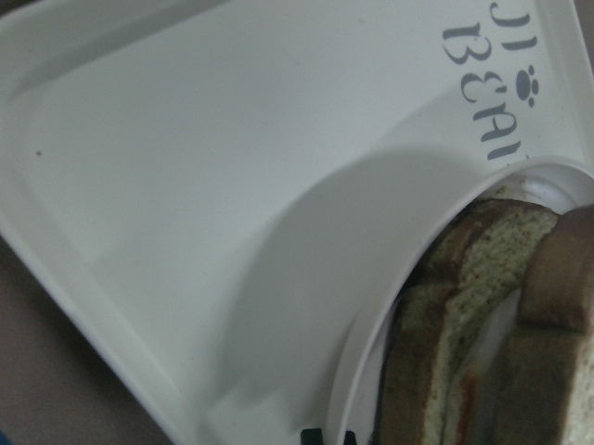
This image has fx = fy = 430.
depth of the spot at pixel (420, 430) (cm) = 13.6
camera range to the spot at pixel (195, 120) (cm) = 14.0
the spot at pixel (232, 19) camera range (cm) = 14.4
lens-to-spot at pixel (276, 328) distance (cm) = 15.8
the spot at pixel (165, 290) camera range (cm) = 13.8
the spot at pixel (349, 304) depth estimate (cm) = 17.5
camera-to-spot at pixel (3, 422) distance (cm) = 11.8
